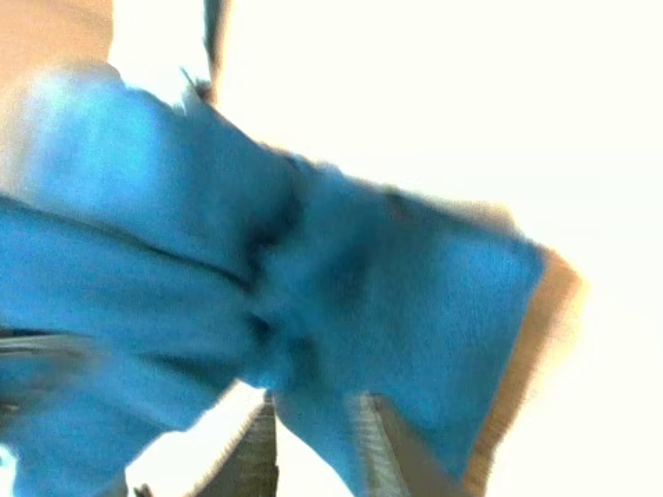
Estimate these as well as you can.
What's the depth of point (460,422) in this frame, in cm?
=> 19 centimetres or so.
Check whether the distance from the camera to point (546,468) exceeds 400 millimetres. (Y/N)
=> N
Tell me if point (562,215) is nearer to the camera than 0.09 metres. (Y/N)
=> N
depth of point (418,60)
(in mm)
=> It's roughly 245 millimetres from the lens.
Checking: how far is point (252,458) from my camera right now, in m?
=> 0.07 metres from the camera.
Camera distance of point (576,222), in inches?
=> Its depth is about 7 inches.
